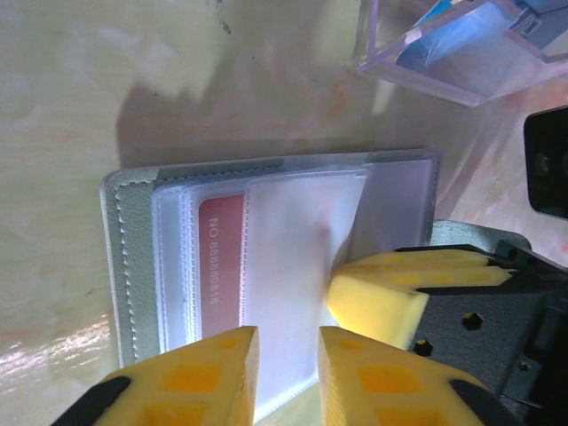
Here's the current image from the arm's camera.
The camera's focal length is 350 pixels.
- i need the depth for the grey-blue hinged card holder near [134, 257]
- 96 millimeters
- In this picture, how far from the camera is the spot at pixel [534, 341]?
- 116 millimeters
- Let me check the distance from the spot at pixel [347, 207] to the spot at pixel [400, 152].
- 48 millimeters
- Depth estimate for the spot at pixel [247, 298], please.
- 116 millimeters
